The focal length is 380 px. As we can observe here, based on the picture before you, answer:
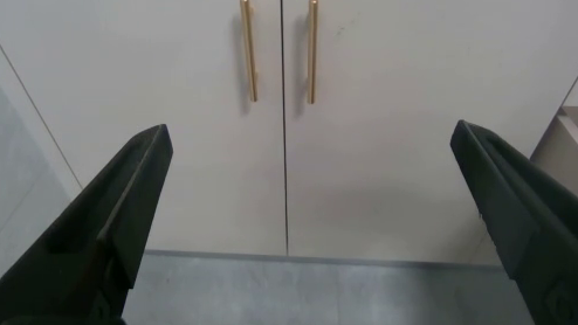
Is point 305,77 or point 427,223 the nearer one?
point 305,77

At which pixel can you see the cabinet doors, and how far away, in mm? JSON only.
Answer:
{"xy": [277, 48], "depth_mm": 490}

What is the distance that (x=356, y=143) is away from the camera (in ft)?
1.980

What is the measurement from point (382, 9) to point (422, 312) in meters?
0.692

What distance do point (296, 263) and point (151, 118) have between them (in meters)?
0.533

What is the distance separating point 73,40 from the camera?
490mm

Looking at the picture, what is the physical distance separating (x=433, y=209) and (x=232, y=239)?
1.346 feet

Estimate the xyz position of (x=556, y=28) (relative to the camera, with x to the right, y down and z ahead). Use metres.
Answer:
(0.330, -0.166, 0.460)

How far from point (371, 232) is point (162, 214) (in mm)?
423

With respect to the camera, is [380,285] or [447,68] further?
[380,285]

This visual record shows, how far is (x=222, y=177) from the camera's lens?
0.670 m

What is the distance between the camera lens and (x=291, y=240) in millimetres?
804

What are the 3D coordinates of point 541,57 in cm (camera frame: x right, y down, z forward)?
(33.0, -13.7, 48.9)

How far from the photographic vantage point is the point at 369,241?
0.798m

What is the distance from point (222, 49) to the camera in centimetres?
49.3

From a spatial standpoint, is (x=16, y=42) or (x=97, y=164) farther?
(x=97, y=164)

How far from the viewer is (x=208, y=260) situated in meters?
0.942

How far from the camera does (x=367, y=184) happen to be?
67.2 centimetres
